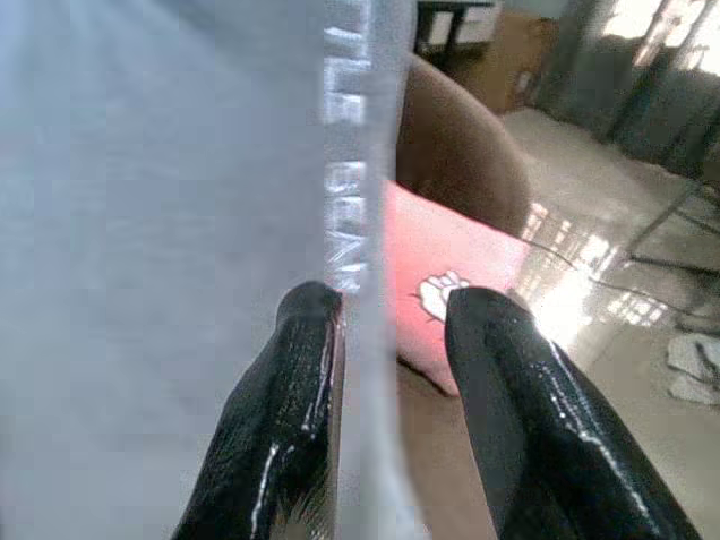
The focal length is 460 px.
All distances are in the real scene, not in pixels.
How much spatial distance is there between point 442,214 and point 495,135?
0.218m

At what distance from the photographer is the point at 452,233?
2.146 feet

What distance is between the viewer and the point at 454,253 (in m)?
0.632

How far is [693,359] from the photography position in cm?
118.9

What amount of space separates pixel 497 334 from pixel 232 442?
1.69 inches

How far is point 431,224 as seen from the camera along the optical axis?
65.1 cm

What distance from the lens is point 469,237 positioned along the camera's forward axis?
66.3cm

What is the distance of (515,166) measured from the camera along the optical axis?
0.797 metres

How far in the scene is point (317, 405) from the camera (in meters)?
0.062

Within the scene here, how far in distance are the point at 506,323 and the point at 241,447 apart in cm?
4.5

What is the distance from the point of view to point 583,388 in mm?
63

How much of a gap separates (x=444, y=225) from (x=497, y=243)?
0.304 ft

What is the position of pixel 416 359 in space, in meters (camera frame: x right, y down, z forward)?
(0.071, 0.114, 0.582)

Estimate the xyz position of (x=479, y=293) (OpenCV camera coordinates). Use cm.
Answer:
(2.5, 0.5, 9.4)

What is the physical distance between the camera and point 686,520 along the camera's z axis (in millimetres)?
56

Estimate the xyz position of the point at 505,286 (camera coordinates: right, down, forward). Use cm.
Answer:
(20.6, 2.5, 65.2)

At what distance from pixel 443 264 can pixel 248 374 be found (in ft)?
1.819
